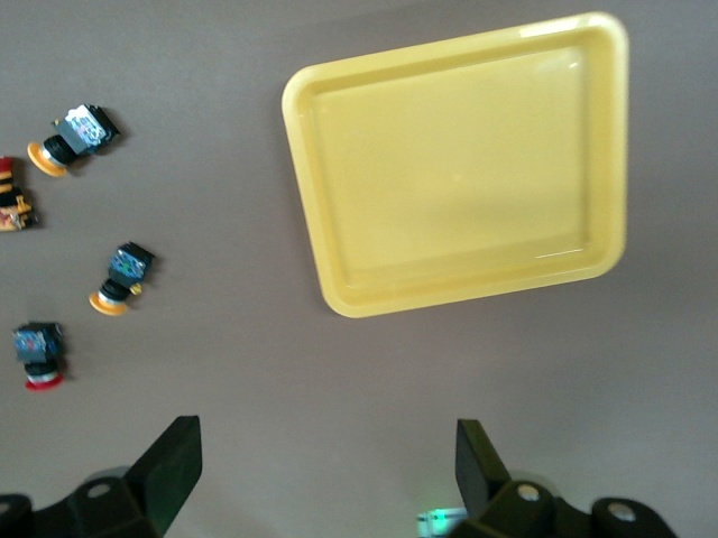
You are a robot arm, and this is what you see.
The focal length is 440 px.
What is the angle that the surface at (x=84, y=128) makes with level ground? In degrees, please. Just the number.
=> 4
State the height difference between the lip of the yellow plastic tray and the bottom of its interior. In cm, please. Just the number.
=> 2.7
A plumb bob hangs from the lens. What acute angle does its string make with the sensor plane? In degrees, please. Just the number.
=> 72
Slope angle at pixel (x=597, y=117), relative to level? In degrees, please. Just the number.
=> 61
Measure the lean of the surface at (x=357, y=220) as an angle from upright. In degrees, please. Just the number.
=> 89
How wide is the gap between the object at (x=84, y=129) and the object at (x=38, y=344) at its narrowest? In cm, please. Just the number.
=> 18.0
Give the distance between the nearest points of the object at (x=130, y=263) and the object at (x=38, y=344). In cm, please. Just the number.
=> 7.0
